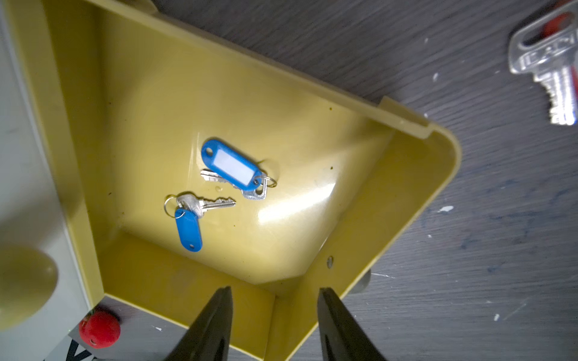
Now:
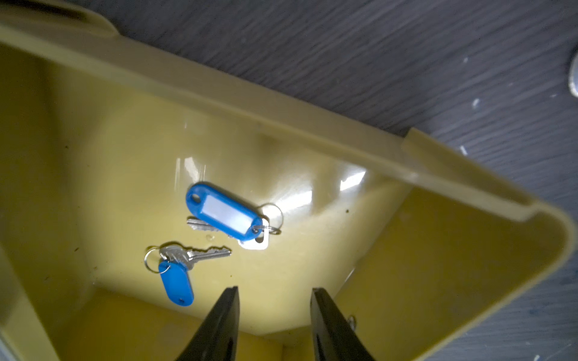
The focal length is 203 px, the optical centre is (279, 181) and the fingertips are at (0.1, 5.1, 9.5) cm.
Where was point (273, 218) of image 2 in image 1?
[271, 173]
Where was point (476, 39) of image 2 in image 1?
[433, 23]
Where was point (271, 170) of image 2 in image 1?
[270, 125]
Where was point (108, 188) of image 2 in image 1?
[139, 140]
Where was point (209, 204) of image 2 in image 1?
[220, 157]
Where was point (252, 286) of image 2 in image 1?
[251, 235]
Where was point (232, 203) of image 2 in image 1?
[238, 157]
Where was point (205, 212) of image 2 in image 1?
[215, 165]
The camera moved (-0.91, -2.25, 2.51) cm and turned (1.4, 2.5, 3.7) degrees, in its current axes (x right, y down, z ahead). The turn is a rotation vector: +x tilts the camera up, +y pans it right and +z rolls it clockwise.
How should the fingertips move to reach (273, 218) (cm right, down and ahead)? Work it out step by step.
Same point in image 1: (271, 173)
Lens distortion: small
Without the rotation = (271, 173) rotated by (-1.4, -2.5, -3.7) degrees = (262, 179)
Shift in y = 179 - 218 = -39 px
Pixels from centre = 179 - 181 = -2 px
Depth = (focal length × move down - pixels from centre × move ahead) / shift = (203 × (-2.25) - (-2) × 2.51) / (-39) = (-456.75 - (-5.02)) / (-39) = -451.73 / (-39) = 11.6 cm
Right of the camera = (x - centre x) × depth / focal length = (273 - 279) × 11.6 / 203 = -0.3 cm
Down from the camera = (y - centre y) × depth / focal length = (218 - 181) × 11.6 / 203 = 2.1 cm
Offset = (right, down, depth) - fingertips = (-0.3, 2.1, 11.6) - (0.1, 5.1, 9.5) = (-0.4, -3.0, 2.1) cm
Between the fingers? no
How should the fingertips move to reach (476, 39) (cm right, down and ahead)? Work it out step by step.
Same point in image 1: (433, 23)
Lens distortion: small
Without the rotation = (433, 23) rotated by (-1.4, -2.5, -3.7) degrees = (407, 27)
Shift in x = 407 - 476 = -69 px
Pixels from centre = 407 - 279 = 128 px
Depth = (focal length × move right - pixels from centre × move ahead) / shift = (203 × (-0.91) - 128 × 2.51) / (-69) = (-184.73 - 321.28) / (-69) = -506.01 / (-69) = 7.3 cm
Right of the camera ≈ 7.1 cm
Down from the camera ≈ -4.8 cm
Offset = (right, down, depth) - fingertips = (7.1, -4.8, 7.3) - (0.1, 5.1, 9.5) = (7.0, -9.9, -2.2) cm
Between the fingers? no
